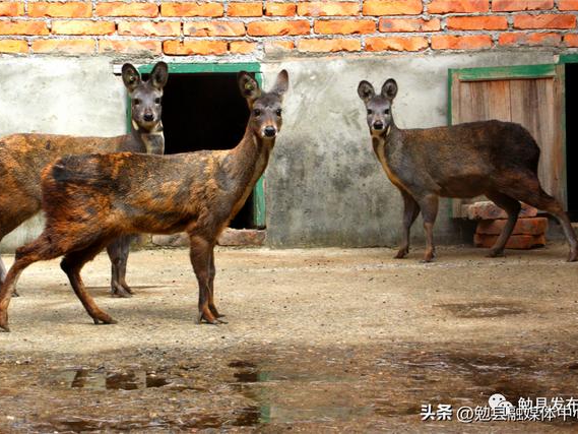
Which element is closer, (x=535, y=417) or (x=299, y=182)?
(x=535, y=417)

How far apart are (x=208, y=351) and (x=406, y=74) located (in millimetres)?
6869

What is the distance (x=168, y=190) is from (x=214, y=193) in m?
0.32

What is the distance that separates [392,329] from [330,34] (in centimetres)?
609

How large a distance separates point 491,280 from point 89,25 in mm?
5535

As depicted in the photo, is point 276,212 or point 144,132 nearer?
point 144,132

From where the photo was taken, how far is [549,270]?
10338 millimetres

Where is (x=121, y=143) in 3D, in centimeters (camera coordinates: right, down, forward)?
(-146, -64, 973)

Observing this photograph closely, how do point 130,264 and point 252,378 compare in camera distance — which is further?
point 130,264

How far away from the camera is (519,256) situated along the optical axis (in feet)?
38.4

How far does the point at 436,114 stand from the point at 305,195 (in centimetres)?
177

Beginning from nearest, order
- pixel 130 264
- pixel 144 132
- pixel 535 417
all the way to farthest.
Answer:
pixel 535 417 → pixel 144 132 → pixel 130 264

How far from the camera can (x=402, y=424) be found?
16.3 ft

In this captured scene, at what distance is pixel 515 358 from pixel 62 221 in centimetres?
310

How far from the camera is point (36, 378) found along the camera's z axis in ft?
19.5

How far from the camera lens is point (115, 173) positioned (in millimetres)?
7601

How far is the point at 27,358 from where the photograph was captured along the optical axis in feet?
21.3

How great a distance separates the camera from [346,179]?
12828 millimetres

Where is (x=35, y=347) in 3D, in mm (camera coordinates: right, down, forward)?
(-1552, 794, 6820)

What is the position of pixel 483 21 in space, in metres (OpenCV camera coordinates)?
(2.19, -2.21, 12.68)

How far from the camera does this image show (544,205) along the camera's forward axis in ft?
38.0

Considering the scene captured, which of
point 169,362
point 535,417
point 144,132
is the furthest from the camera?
point 144,132

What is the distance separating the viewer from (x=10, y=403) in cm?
539
